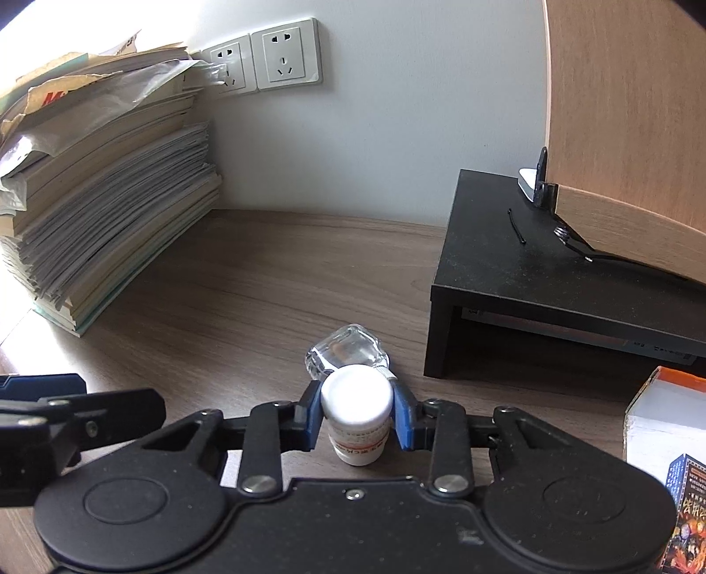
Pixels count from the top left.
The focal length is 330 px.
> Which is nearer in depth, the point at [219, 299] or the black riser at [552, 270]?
The black riser at [552, 270] sits closer.
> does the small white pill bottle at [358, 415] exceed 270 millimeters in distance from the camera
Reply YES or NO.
NO
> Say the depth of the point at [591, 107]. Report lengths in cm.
It's 13.4 centimeters away.
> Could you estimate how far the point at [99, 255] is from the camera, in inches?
About 10.5 inches.
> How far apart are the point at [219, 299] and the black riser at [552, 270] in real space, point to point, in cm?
27.2 centimeters or so.
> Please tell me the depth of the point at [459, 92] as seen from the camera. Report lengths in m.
Its depth is about 0.261 meters.
